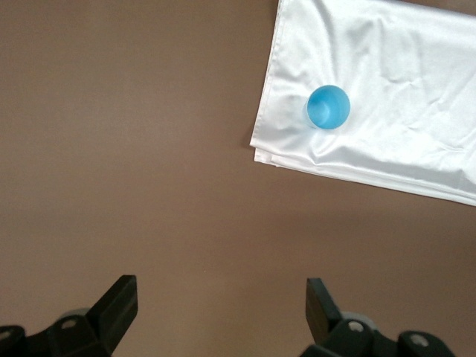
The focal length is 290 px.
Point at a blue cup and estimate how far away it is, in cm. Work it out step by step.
Position in the image: (328, 107)
Endpoints: (328, 85), (328, 129)
Size in the image = 129 - 85 = 44 px
Physical size: about 7.9 cm
Depth = focal length * physical size / size in the image = 290 * 7.9 / 44 = 52.1 cm
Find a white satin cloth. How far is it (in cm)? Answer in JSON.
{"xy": [400, 57], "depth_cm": 56.0}
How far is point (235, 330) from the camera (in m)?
0.63
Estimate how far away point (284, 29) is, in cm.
55.2
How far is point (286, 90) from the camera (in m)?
0.57
